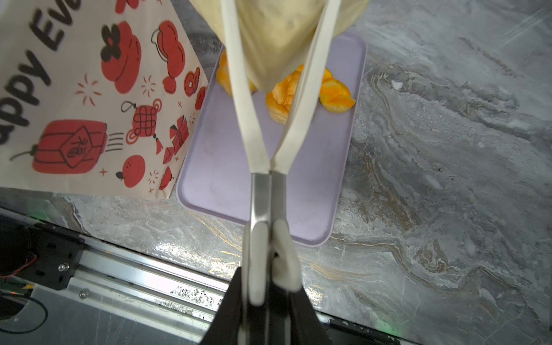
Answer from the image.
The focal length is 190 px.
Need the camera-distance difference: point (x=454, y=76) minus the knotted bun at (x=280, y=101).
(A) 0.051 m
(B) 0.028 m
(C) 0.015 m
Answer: (A)
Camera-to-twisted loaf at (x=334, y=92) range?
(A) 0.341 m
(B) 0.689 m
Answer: (A)
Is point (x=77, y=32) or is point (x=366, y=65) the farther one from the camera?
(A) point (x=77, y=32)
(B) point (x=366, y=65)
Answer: (B)
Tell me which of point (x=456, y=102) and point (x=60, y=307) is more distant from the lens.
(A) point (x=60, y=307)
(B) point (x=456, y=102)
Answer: (B)
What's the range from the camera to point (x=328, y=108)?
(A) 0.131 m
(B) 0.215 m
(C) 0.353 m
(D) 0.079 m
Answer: (C)
